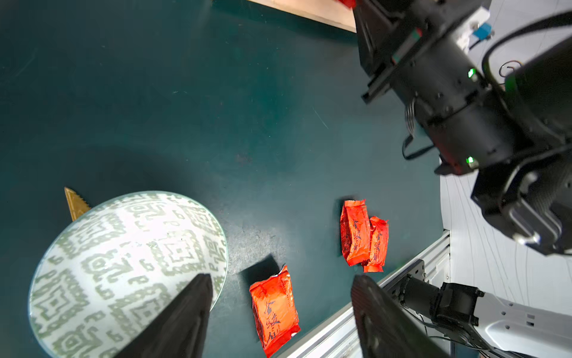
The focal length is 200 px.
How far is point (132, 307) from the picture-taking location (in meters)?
0.17

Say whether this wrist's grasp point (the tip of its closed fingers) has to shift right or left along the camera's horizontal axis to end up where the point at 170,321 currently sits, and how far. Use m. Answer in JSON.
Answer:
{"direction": "left", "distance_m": 0.037}

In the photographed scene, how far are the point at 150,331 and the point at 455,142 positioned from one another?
21.5 cm

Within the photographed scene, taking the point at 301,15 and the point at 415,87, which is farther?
the point at 301,15

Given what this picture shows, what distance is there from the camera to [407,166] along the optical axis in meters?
0.47

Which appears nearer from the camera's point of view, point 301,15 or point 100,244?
point 100,244

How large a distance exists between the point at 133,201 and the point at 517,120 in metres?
0.28

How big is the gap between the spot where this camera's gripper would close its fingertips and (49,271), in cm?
14.5

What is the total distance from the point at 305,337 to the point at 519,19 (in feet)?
2.59

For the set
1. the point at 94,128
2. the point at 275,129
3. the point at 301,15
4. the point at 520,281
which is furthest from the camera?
the point at 520,281

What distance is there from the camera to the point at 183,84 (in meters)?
0.21

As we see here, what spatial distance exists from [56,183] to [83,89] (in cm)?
7.4

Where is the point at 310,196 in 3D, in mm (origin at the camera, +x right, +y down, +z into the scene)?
(41, 32, 304)

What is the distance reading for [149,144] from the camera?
19.1 cm

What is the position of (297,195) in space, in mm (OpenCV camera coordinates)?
(21, 29, 291)

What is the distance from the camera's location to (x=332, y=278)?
335mm

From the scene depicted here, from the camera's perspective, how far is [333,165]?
1.092 feet

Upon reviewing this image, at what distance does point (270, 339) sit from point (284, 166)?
20.2 cm

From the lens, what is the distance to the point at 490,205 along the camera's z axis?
158 millimetres

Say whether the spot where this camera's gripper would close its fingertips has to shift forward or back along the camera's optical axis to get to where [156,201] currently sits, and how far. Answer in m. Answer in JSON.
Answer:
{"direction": "forward", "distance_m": 0.065}

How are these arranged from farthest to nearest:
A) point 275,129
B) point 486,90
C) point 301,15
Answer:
point 301,15 > point 275,129 > point 486,90

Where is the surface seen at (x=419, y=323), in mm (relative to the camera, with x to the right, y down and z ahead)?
(298, 307, 437)

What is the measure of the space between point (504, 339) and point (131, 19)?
615mm

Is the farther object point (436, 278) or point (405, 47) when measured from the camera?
point (436, 278)

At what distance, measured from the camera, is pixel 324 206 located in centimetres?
32.3

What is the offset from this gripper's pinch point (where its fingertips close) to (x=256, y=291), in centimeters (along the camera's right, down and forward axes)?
(-3.1, 7.9, 14.0)

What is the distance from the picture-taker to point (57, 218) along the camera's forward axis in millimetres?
158
